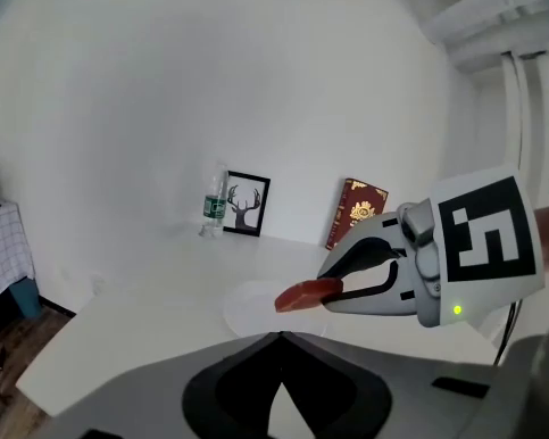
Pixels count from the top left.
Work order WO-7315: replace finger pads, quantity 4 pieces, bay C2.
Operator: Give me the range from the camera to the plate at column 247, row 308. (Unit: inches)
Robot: 9.4 in
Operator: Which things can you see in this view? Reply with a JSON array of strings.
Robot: ["white table", "white plate", "clear bottle with a green label", "framed deer picture", "dark red book-like object with gold decoration", "robot gripper with a black and white marker", "reddish-brown item", "checked cloth"]
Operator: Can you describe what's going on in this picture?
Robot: A grey robot gripper with a black and white marker reaches over a white table that has a plate, a bottle, a framed deer picture and a dark red book-like object on it.
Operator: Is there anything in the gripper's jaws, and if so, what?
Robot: A flat reddish-brown item that looks like a piece of meat is at the tips of the gripper's jaws.
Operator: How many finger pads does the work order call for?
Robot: The work order calls for 4 pieces.
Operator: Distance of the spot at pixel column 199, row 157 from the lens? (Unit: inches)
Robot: 21.6 in
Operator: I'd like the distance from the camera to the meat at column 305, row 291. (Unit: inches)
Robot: 6.1 in
